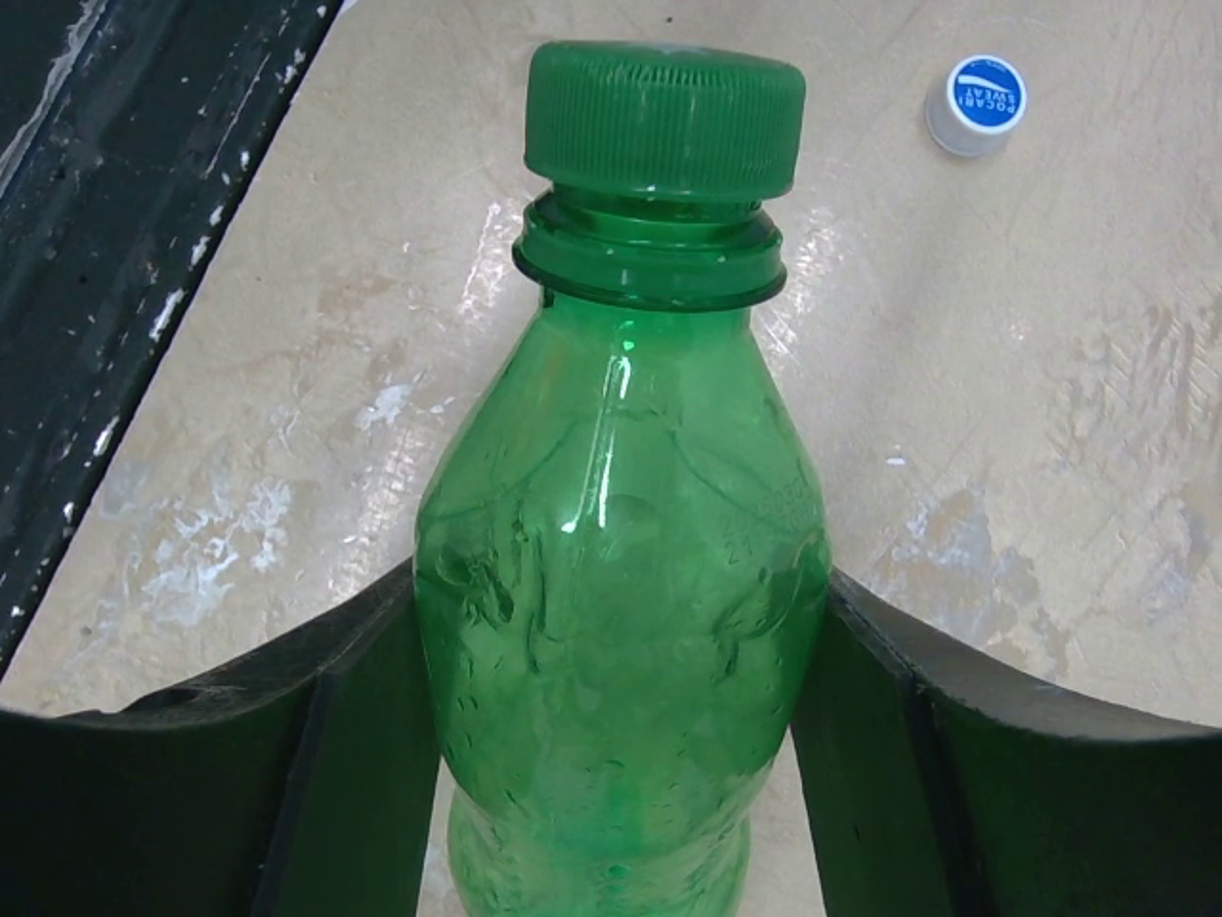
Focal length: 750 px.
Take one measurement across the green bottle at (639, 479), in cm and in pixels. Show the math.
Actual span ≈ 5.5 cm
Edges: (434, 479), (816, 479)
Span in the image = 816 - 434 = 382 px
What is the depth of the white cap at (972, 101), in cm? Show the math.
Actual span ≈ 2.9 cm
Edges: (947, 76), (1006, 136)
Span in the image = √((1006 - 947)² + (136 - 76)²) = 84 px
Distance = focal length · actual span / span in the image = 750 · 2.9 / 84 = 25.9 cm
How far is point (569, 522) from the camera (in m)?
0.091
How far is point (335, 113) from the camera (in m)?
0.252
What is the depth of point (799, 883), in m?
0.241
